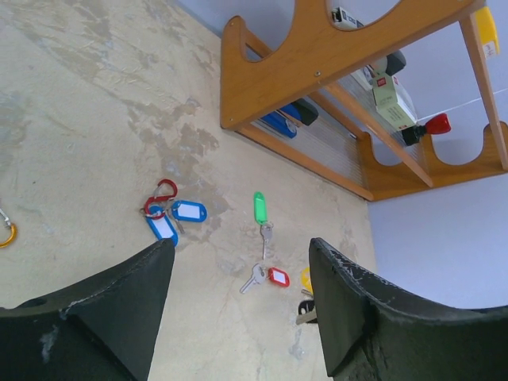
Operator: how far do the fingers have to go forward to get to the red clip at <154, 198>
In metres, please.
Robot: 0.126m
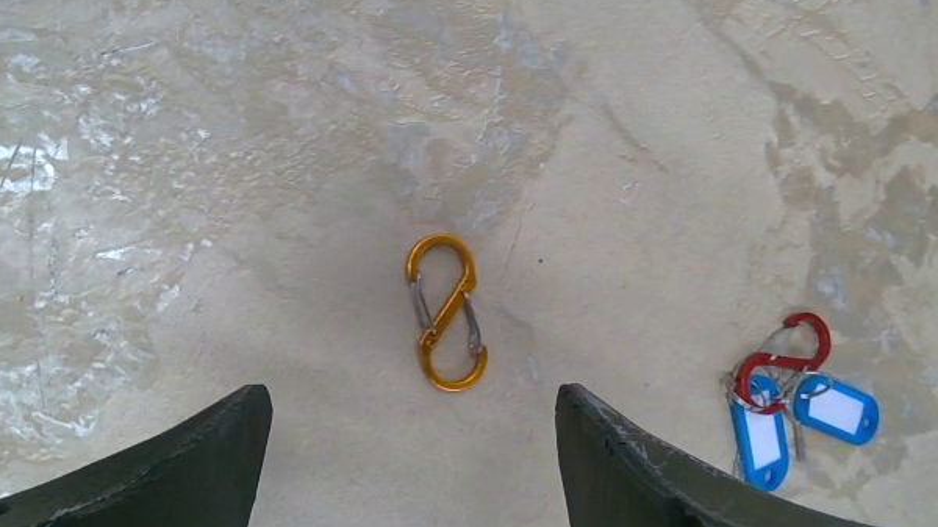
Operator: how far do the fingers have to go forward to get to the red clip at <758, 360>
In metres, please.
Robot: 0.056m
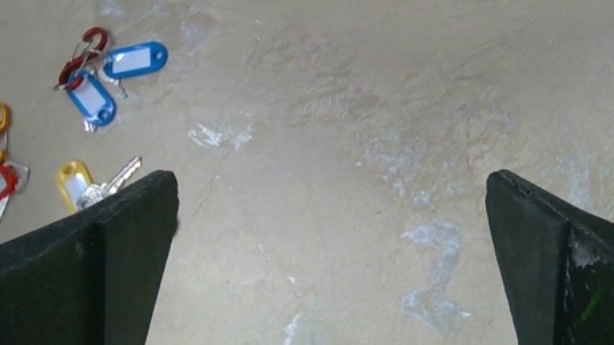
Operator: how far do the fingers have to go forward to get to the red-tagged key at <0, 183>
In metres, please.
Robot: 0.121m
